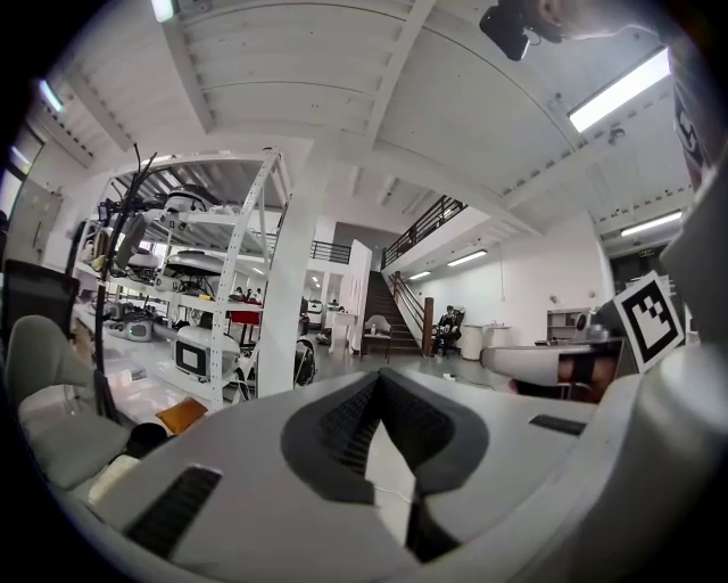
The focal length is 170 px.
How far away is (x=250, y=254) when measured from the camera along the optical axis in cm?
114.0

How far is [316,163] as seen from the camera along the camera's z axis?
1234 millimetres

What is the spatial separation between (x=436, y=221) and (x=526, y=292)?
269.4 centimetres

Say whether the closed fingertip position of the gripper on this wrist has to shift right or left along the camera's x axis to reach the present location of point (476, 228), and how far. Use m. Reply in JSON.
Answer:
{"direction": "right", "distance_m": 1.734}

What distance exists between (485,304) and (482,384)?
2141 mm

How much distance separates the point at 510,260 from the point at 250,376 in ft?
14.112

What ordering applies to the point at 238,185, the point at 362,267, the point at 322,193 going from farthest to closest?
the point at 362,267
the point at 322,193
the point at 238,185

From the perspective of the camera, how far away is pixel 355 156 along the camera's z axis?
1406mm

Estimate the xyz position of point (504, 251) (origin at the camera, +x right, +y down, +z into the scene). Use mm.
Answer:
(2715, -748, 3014)

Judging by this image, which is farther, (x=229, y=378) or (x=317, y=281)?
(x=317, y=281)

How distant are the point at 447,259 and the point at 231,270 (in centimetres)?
460.9

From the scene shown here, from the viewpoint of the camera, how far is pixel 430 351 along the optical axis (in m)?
3.345

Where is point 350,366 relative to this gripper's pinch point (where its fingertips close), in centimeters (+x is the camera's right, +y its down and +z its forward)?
(-31.7, 104.5, 214.0)

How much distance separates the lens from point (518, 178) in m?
1.486

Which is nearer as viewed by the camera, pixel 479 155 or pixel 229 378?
pixel 229 378

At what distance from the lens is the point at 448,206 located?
11.407ft

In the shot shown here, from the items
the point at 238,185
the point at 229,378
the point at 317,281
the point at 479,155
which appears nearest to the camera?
the point at 229,378

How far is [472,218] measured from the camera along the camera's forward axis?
100.16 inches

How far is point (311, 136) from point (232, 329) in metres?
3.366

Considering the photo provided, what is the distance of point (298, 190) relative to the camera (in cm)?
116.3

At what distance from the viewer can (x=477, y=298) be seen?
3.615 m

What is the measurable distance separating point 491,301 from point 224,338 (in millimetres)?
4142

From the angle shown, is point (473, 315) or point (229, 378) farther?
point (473, 315)

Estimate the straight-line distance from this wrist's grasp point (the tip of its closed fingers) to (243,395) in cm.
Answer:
110.3

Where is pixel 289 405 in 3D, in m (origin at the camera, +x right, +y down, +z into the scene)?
(-0.039, 0.055, 0.065)

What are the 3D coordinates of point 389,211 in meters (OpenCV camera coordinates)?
(0.702, -3.266, 6.997)

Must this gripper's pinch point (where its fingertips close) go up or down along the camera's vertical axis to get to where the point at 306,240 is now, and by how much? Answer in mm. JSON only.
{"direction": "up", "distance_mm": 382}
